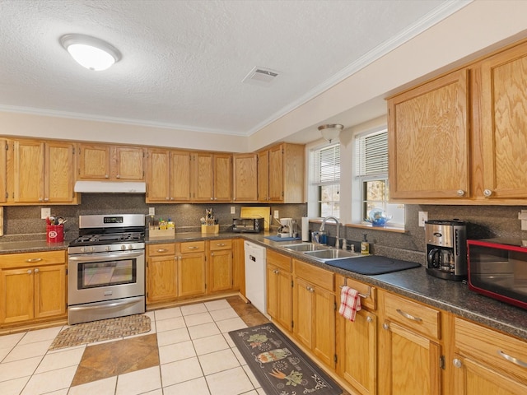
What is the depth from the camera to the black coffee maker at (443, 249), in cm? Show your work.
Opposite edges: (445, 219), (445, 279)
Real size across the view ≈ 37.6 cm
Apparent size = 279 - 219 = 60 px
Focal length ≈ 280 px
Depth = focal length · real size / apparent size = 280 · 37.6 / 60 = 175.5 cm
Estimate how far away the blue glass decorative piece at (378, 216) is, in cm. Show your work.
Opposite edges: (368, 211), (386, 224)
Real size across the view ≈ 21.2 cm
Apparent size = √((386 - 368)² + (224 - 211)²) = 22 px
Depth = focal length · real size / apparent size = 280 · 21.2 / 22 = 269.8 cm
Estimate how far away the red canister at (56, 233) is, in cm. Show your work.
Opposite edges: (55, 224), (55, 243)
Real size across the view ≈ 23.2 cm
Apparent size = 243 - 224 = 19 px
Depth = focal length · real size / apparent size = 280 · 23.2 / 19 = 341.9 cm
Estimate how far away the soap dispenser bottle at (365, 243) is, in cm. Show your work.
Opposite edges: (365, 233), (365, 255)
Real size across the view ≈ 20.4 cm
Apparent size = 255 - 233 = 22 px
Depth = focal length · real size / apparent size = 280 · 20.4 / 22 = 259.6 cm
